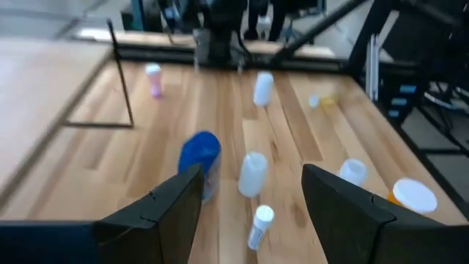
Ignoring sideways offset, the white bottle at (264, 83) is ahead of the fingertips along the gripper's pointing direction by 381 mm.
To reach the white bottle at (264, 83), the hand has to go right.
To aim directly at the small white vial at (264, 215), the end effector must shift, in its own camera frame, down.
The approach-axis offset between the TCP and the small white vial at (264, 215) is 100 mm.
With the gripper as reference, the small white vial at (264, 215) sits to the right.
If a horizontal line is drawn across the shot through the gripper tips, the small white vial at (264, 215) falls below it.
